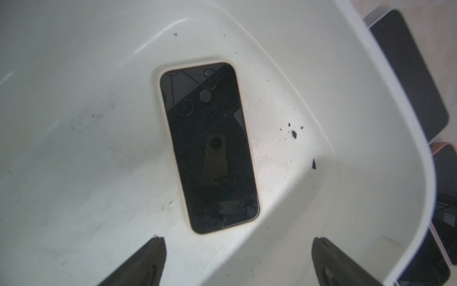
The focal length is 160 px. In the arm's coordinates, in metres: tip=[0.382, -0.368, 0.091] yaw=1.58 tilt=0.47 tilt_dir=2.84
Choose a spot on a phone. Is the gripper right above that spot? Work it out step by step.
Phone: pixel (200, 93)
Going straight down, the gripper lands at: (222, 202)
Error right in the image ≈ -0.021 m
Error up in the image ≈ 0.098 m
Image right, in the arm's axes = (cos(yaw), sin(yaw)) = (cos(1.58), sin(1.58)) = (-0.009, 1.000)
Image up, in the arm's axes = (-sin(yaw), cos(yaw)) = (-1.000, -0.009)
Move = error right × image right + error up × image up = -0.021 × (-0.009, 1.000) + 0.098 × (-1.000, -0.009) = (-0.098, -0.022) m
Goal = tip + move = (0.382, -0.368) + (-0.098, -0.022) = (0.284, -0.390) m
Distance to move = √((-0.098)² + (-0.022)²) = 0.100 m
Lined up (within 0.02 m)? 0.100 ≥ 0.02, so no
